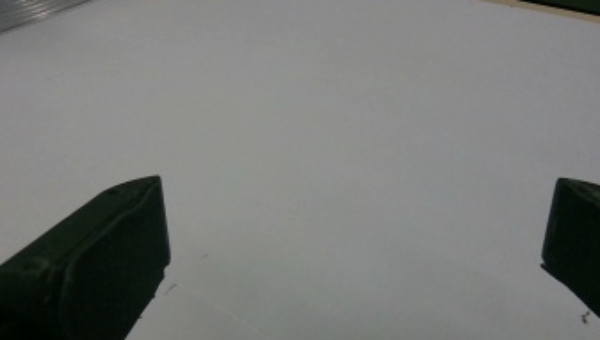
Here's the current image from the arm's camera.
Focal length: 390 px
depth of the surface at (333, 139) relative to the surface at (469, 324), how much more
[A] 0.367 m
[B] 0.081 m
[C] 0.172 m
B
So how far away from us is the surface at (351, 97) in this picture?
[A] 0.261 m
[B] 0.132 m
A
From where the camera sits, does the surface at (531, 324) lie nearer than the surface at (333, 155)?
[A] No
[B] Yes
B
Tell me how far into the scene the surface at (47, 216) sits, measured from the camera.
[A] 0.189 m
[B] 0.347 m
A
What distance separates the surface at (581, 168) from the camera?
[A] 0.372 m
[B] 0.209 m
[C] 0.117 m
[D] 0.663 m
B
